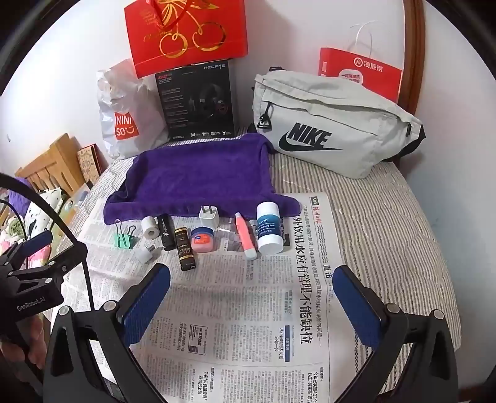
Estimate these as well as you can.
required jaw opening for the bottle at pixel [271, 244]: 33 mm
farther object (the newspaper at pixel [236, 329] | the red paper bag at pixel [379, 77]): The red paper bag
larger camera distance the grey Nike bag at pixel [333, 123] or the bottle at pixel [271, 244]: The grey Nike bag
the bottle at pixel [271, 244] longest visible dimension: 81 mm
